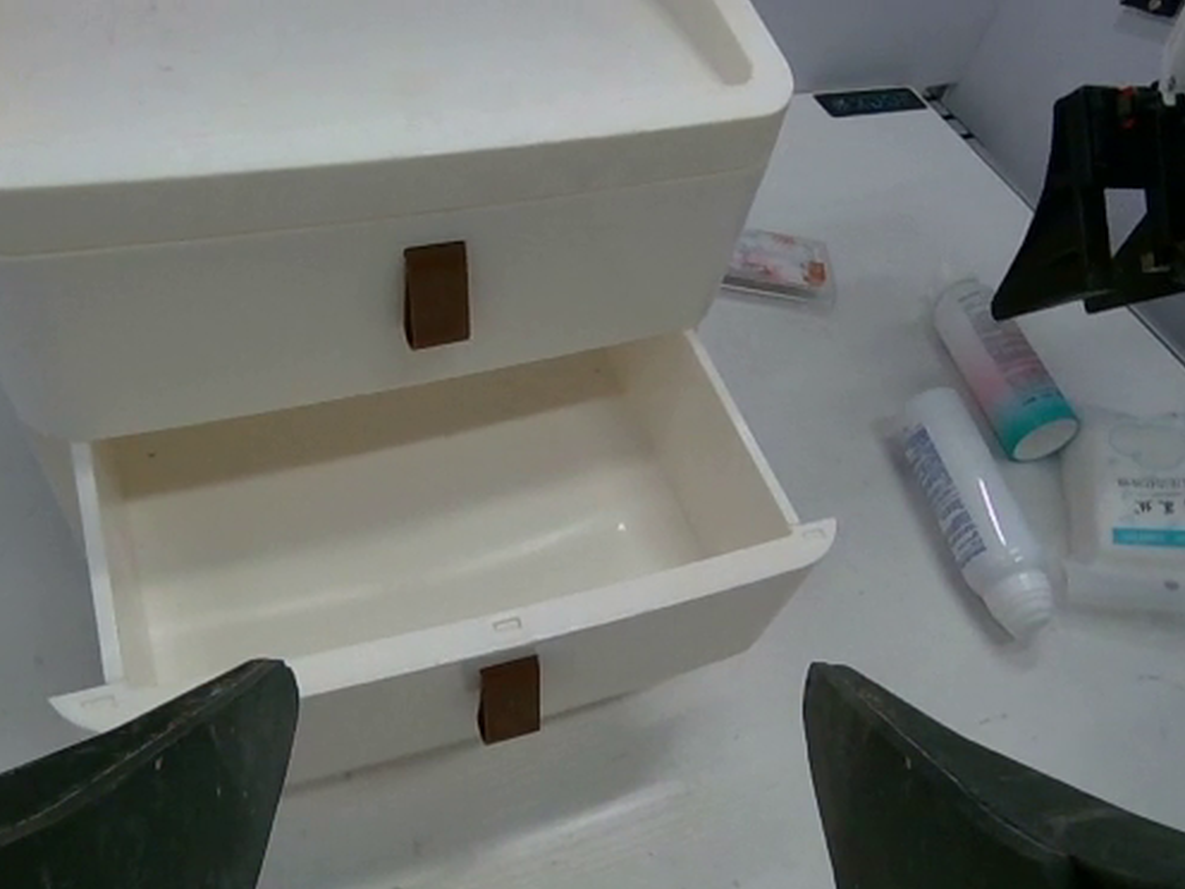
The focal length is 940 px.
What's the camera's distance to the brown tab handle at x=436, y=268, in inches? 11.8
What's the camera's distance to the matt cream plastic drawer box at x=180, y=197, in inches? 9.8
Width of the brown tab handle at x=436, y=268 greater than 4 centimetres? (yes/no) no
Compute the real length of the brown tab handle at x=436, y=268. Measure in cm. 3.4
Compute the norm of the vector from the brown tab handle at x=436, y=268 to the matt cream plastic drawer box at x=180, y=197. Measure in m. 0.080
